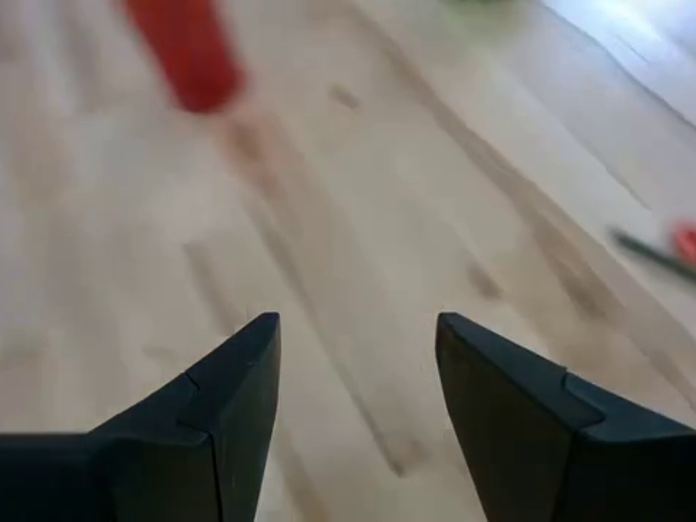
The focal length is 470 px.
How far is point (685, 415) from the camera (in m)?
0.196
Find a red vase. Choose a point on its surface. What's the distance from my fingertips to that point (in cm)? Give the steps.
Where the fingertips would meet: pixel (370, 335), depth ≈ 10.9 cm
Red vase: pixel (177, 23), depth ≈ 24.5 cm
Ahead = object depth - fingertip depth = 24.5 - 10.9 = 13.6 cm
Right of the fingertips ≈ -8.8 cm
Down from the fingertips ≈ -14.0 cm
Distance = sqrt(ahead^2 + right^2 + down^2) = sqrt(13.6^2 + (-8.8)^2 + (-14.0)^2) = 21.4 cm
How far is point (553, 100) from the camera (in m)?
0.269
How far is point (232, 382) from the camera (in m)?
0.070
